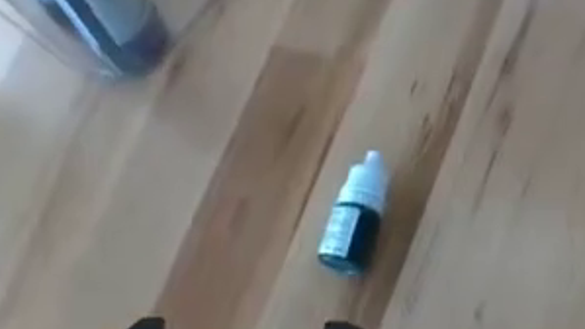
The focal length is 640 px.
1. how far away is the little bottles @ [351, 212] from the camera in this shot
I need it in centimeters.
24.4 cm
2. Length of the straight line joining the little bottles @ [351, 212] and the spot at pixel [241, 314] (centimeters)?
6.0 cm
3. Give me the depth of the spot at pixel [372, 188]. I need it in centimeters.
25.0 cm
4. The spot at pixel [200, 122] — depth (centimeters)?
29.3 cm
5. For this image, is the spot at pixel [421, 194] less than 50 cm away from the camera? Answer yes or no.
Yes
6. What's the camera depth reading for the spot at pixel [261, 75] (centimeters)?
29.9 cm
